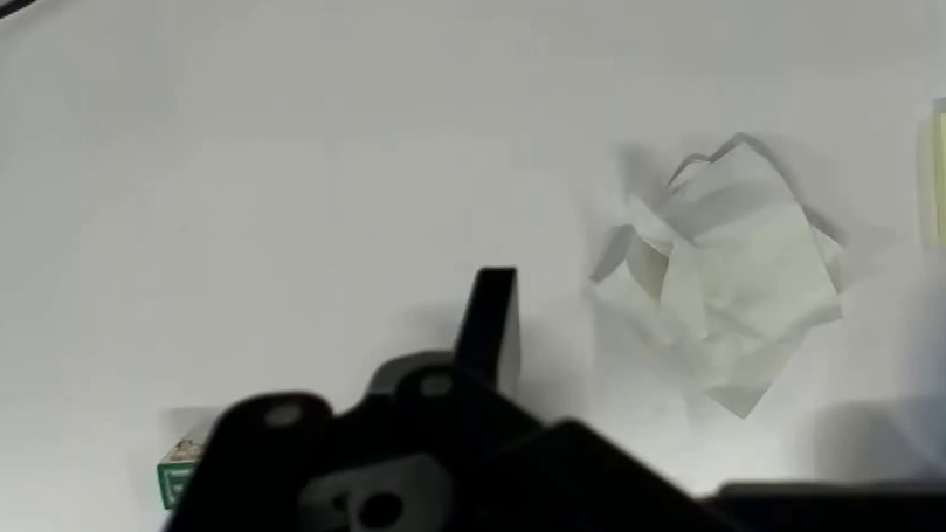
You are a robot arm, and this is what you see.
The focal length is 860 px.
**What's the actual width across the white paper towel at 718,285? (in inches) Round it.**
Looks like 5 in.

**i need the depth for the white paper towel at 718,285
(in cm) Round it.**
I'd say 51 cm.

